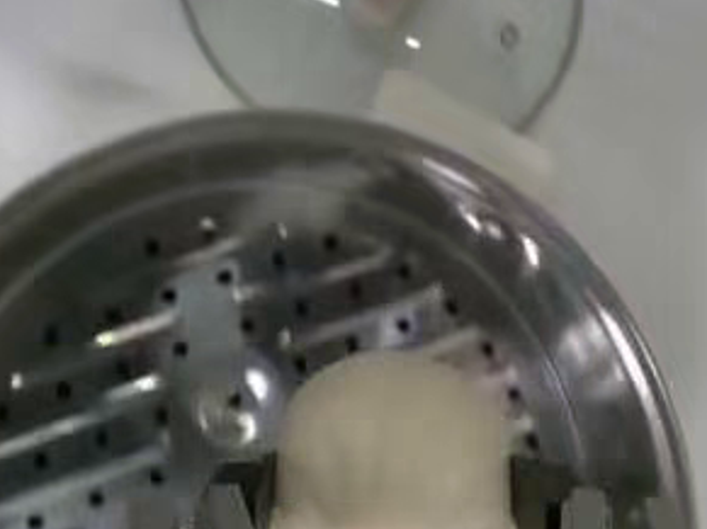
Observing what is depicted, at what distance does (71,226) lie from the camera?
0.974ft

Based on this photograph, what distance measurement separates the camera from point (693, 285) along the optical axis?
1.805 ft

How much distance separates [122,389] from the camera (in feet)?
1.070

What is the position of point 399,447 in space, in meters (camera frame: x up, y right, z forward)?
(-0.053, 0.013, 0.227)

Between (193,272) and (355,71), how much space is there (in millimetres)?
237

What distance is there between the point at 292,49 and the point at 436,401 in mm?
347

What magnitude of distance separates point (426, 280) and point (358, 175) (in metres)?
0.067

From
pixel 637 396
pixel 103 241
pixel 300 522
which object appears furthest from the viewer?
pixel 103 241

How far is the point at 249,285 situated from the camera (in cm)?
34.5

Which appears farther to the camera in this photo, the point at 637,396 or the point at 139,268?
the point at 139,268

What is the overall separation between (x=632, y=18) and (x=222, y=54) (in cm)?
29.7

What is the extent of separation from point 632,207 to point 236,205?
32.1 cm

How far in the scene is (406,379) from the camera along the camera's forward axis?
0.236m

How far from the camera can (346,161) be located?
0.309 metres

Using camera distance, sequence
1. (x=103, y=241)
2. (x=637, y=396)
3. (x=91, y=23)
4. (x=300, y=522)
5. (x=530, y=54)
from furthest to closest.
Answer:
1. (x=530, y=54)
2. (x=91, y=23)
3. (x=103, y=241)
4. (x=637, y=396)
5. (x=300, y=522)

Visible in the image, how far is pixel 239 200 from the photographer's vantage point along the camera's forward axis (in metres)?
0.341

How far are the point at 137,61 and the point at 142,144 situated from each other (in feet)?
0.827

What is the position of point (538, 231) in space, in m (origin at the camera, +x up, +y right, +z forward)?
(0.012, 0.069, 0.300)

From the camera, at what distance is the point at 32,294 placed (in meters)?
0.315

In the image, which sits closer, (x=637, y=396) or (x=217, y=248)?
(x=637, y=396)

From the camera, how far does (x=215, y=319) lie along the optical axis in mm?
339

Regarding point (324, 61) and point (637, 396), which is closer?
point (637, 396)

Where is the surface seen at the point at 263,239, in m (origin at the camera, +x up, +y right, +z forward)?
(0.011, -0.040, 0.350)
